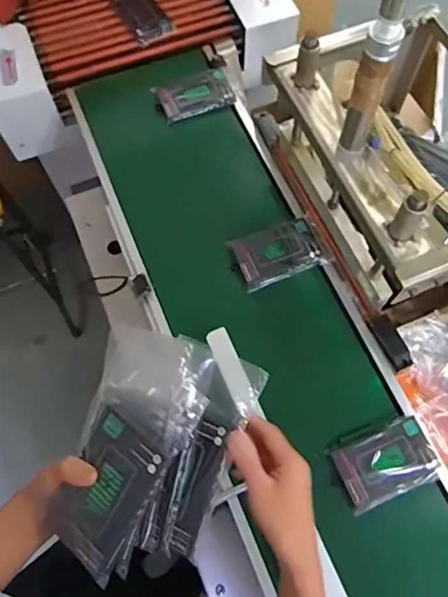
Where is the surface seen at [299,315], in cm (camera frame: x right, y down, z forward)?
(12.0, 2.7, 76.9)

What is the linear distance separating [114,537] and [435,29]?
810mm

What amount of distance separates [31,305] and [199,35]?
37.33 inches

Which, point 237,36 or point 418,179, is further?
point 237,36

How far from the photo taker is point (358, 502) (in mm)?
634

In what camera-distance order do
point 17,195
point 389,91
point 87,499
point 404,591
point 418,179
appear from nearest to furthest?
1. point 87,499
2. point 418,179
3. point 404,591
4. point 389,91
5. point 17,195

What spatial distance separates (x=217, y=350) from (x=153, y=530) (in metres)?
0.275

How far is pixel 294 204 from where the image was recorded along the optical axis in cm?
83.5

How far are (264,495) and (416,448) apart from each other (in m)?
0.326

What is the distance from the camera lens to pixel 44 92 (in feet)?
3.058

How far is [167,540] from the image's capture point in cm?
45.6

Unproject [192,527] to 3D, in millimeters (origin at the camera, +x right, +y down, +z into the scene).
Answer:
(-30, 218, 461)

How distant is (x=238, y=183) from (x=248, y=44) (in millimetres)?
283

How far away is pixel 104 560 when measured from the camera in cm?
43.2

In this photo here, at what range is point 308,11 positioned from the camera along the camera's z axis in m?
1.432

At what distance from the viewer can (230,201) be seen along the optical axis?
1056 millimetres

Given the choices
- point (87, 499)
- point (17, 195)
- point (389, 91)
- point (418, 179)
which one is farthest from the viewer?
point (17, 195)

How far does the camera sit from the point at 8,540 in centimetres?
47.1

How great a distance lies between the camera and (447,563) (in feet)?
2.188

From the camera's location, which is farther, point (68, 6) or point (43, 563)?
point (68, 6)

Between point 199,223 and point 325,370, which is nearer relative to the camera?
point 325,370

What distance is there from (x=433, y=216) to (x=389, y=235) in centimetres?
26.9

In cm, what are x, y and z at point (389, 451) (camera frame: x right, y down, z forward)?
(22.6, 21.0, 65.7)
